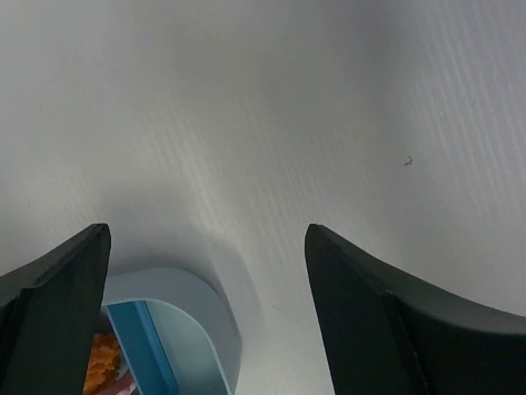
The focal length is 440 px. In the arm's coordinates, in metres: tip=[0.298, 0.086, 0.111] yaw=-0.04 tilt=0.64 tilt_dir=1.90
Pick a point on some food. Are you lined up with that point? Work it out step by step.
Food: at (103, 363)
Where the gripper would land, going straight down: (255, 164)
Gap right in the image ~ -0.093 m
Gap up in the image ~ -0.133 m
Image right, in the arm's axes = (cos(yaw), sin(yaw)) = (cos(-0.04), sin(-0.04)) = (0.999, -0.040)
Image up, in the arm's axes = (-sin(yaw), cos(yaw)) = (0.040, 0.999)
Move = gap right * image right + gap up * image up = -0.093 * (0.999, -0.040) + (-0.133) * (0.040, 0.999) = (-0.098, -0.129) m
New position = tip + move = (0.298, 0.086) + (-0.098, -0.129) = (0.200, -0.043) m
Length of the move = sqrt((-0.098)**2 + (-0.129)**2) = 0.162 m
Lined up (within 0.02 m)? 0.162 >= 0.02, so no
